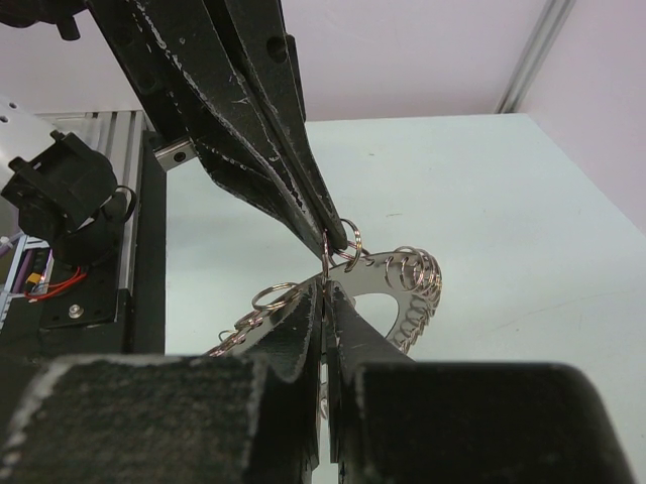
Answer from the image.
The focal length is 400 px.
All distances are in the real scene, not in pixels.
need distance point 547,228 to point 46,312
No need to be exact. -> around 66 cm
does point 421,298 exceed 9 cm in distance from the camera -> yes
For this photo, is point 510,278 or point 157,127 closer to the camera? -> point 157,127
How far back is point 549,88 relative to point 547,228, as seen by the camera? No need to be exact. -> around 16 cm
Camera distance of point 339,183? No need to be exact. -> around 61 cm
